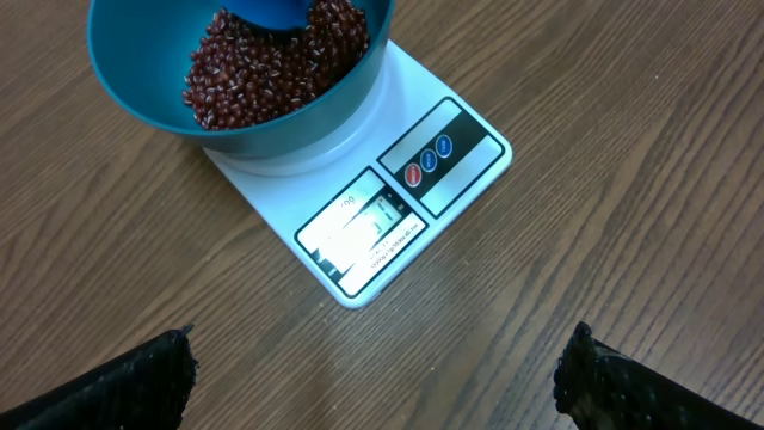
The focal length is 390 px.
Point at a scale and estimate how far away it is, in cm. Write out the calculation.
Pixel: (356, 197)
Endpoints: (278, 234), (441, 82)
Apparent size = sqrt((441 - 278)^2 + (234 - 82)^2) = 223 px
Actual size ≈ 15.0 cm
Distance from the camera = focal length * actual size / apparent size = 390 * 15.0 / 223 = 26.2 cm
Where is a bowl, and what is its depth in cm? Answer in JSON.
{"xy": [145, 34], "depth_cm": 23.3}
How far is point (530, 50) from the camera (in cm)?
29.4
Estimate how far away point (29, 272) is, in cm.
27.8
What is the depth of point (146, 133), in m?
0.304
